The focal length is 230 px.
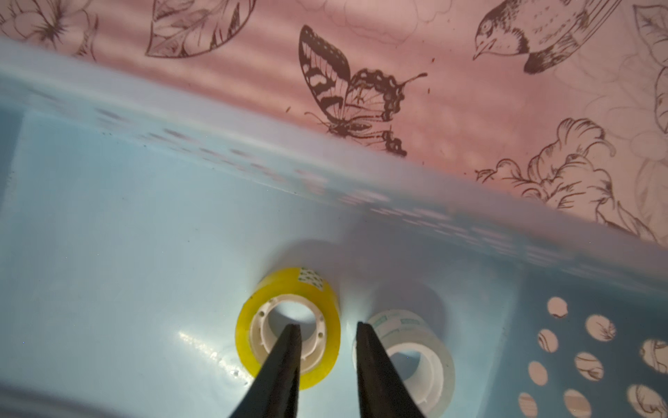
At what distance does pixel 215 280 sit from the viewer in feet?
0.398

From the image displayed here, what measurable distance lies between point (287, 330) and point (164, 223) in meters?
0.082

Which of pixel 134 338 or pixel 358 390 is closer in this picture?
pixel 358 390

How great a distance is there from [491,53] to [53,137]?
8.89 inches

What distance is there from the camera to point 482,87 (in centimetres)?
12.4

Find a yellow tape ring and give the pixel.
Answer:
[286, 286]

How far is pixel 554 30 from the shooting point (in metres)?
0.125

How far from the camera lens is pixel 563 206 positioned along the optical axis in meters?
0.128

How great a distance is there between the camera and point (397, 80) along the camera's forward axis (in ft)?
0.400

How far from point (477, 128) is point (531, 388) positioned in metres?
0.120

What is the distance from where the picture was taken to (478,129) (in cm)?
12.5

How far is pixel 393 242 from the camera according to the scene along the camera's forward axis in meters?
0.122

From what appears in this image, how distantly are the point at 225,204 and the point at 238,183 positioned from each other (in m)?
0.012

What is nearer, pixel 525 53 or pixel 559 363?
pixel 559 363

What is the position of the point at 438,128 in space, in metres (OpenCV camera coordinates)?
(0.058, -0.038, 0.123)

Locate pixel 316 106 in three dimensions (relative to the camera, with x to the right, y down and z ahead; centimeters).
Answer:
(-0.6, -4.7, 12.0)

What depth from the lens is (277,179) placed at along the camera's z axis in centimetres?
11.9
